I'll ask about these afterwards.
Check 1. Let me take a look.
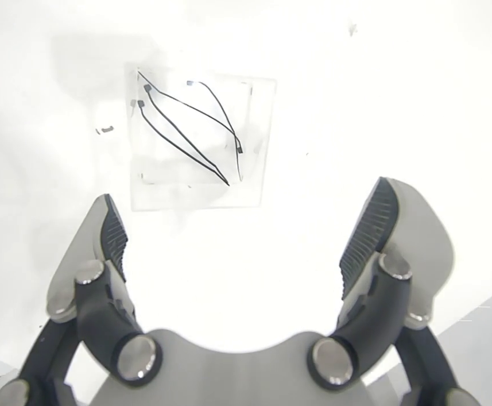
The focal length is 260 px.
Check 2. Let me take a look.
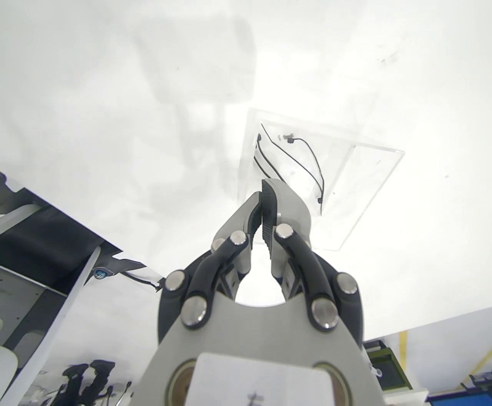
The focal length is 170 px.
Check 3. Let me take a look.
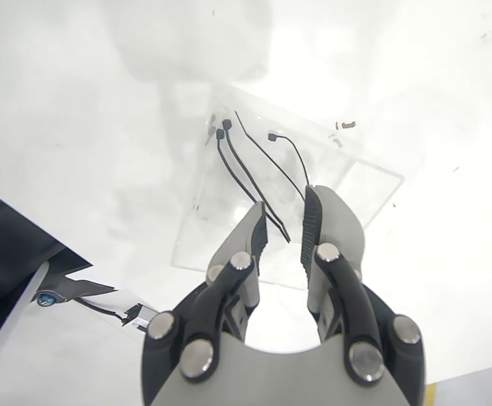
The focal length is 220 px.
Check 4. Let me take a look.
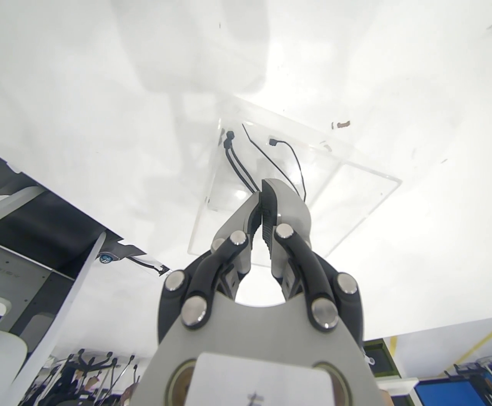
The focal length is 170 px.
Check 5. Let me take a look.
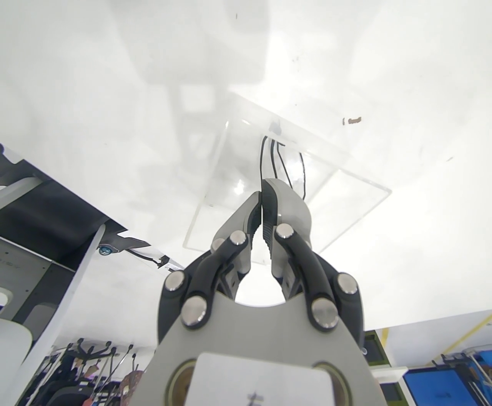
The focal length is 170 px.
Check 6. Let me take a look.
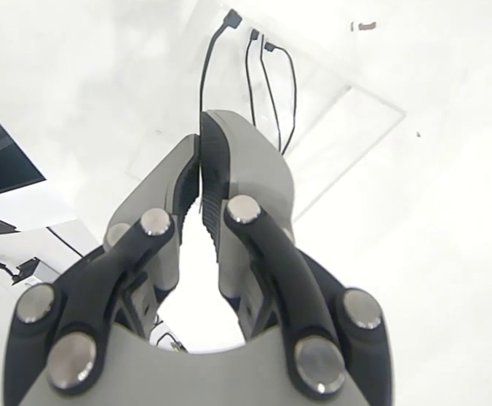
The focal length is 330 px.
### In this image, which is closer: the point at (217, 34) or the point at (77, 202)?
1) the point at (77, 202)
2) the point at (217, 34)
2

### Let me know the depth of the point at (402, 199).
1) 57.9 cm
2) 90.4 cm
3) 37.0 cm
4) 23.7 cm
4

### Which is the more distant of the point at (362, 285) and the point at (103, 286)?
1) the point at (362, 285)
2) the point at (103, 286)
1

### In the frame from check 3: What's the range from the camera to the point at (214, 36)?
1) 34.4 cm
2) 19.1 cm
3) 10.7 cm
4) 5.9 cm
3

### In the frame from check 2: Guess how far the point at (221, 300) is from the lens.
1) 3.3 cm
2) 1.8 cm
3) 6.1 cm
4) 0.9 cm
3

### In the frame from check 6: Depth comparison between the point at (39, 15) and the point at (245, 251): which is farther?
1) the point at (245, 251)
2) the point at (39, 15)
2

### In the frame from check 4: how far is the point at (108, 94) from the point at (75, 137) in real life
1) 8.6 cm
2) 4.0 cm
2

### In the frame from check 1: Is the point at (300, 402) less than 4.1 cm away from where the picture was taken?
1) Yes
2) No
2

